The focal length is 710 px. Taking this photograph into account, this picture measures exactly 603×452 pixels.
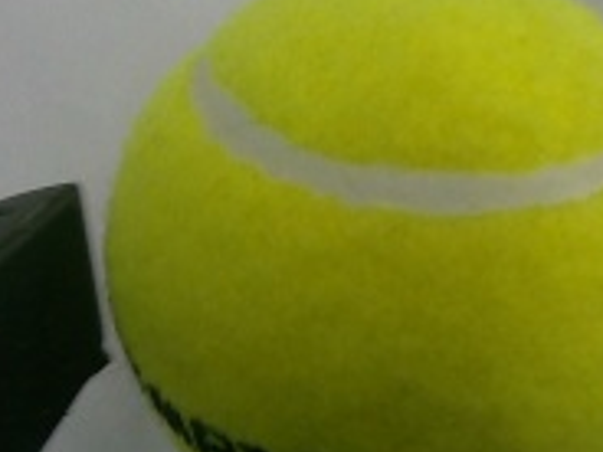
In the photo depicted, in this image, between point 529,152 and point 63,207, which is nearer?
point 529,152

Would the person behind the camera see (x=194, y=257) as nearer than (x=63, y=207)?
Yes

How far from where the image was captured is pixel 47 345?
0.082 meters

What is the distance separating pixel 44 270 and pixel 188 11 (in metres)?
0.059

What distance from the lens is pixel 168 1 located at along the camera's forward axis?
4.91 inches

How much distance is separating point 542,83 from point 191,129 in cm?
3.2

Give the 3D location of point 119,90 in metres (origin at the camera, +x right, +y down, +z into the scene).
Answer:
(-0.030, -0.023, 0.125)

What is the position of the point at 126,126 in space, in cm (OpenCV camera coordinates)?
(-2.9, -1.7, 12.5)

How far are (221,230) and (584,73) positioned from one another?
0.113 feet

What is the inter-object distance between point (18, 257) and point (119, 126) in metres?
0.051

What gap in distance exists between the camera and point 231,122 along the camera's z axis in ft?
0.211

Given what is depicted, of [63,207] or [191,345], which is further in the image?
[63,207]

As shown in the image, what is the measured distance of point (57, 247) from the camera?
85 millimetres

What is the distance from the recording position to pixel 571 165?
0.056m

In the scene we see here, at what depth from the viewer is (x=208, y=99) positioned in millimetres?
67

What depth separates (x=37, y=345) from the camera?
8.0cm

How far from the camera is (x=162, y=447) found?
12.1cm

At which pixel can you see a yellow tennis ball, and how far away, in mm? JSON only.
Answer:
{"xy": [408, 257], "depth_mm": 56}
